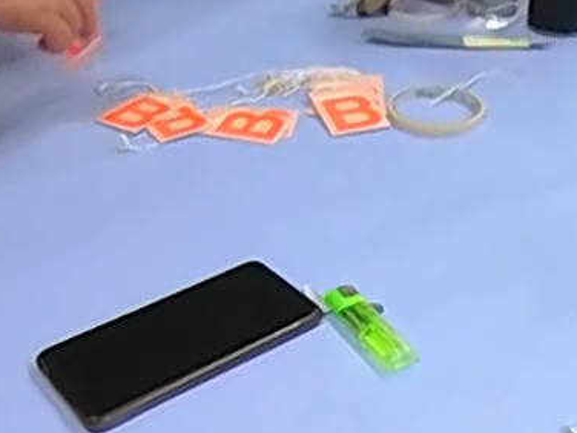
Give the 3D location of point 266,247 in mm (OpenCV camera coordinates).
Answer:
(-16, 23, 681)

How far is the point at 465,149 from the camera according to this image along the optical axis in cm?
81.3

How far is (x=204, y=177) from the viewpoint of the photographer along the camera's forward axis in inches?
30.60

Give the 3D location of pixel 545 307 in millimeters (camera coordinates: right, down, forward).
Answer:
(168, 60, 625)

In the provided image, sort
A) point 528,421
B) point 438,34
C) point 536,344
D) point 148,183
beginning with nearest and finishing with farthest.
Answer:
point 528,421
point 536,344
point 148,183
point 438,34

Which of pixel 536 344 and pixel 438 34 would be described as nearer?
pixel 536 344

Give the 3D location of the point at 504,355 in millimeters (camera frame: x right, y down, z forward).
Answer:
(132, 85, 585)

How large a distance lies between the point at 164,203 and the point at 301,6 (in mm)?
498

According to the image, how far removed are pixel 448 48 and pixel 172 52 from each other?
303 mm

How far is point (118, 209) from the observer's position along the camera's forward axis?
71.6 centimetres

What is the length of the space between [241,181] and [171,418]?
0.889ft

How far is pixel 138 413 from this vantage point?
1.788 feet

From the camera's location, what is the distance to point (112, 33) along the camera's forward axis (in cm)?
102.3

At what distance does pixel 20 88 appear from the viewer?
3.087 ft

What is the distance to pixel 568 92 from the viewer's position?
35.50 inches

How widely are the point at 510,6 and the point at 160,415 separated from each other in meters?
0.67

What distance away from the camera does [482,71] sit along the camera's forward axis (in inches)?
37.47

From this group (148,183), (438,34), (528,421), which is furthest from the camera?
(438,34)

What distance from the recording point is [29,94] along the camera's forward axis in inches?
36.47

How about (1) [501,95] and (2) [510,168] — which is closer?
(2) [510,168]

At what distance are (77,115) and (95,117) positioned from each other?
2.2cm

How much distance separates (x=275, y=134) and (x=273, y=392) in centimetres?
33.8

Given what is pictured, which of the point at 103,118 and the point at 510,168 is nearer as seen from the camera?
the point at 510,168
